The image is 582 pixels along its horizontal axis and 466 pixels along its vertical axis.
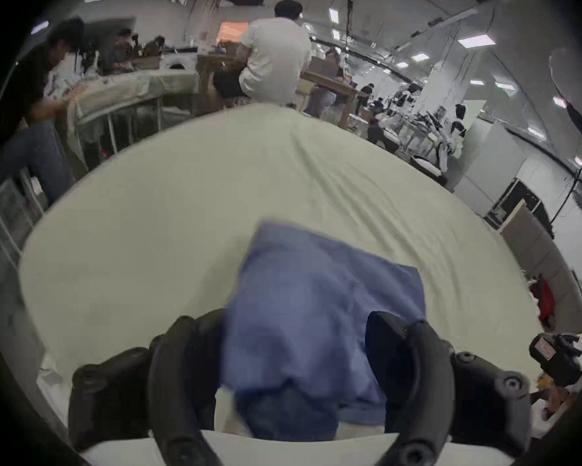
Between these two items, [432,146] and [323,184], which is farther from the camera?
[432,146]

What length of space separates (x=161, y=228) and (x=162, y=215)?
2.4 cm

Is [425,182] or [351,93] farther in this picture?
[351,93]

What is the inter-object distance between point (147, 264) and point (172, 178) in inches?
6.43

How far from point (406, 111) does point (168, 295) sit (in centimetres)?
395.9

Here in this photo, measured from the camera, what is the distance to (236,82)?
1054 mm

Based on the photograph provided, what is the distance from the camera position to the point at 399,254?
0.287 meters

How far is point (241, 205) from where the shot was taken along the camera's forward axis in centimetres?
26.4

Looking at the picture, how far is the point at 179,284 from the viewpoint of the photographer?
0.537ft

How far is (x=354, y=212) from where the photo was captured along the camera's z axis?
0.334 meters

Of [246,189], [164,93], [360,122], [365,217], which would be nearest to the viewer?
[246,189]

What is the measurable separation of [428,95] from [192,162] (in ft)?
20.823

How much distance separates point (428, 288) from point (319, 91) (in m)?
2.356

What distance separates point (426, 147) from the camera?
8.785ft

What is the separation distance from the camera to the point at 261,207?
27.3 cm

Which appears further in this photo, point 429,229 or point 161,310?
point 429,229

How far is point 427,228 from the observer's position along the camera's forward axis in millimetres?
400

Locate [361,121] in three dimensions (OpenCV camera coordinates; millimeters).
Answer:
(884, -1431, 2033)

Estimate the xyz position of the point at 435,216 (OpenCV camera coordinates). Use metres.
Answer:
(0.457, -0.052, 0.480)

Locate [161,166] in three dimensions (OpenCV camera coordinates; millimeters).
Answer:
(-234, -118, 276)

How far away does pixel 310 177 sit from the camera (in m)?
0.376

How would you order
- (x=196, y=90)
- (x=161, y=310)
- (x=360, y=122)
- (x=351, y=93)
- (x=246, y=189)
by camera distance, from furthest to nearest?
(x=360, y=122), (x=351, y=93), (x=196, y=90), (x=246, y=189), (x=161, y=310)

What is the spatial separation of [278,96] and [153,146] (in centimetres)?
111.7
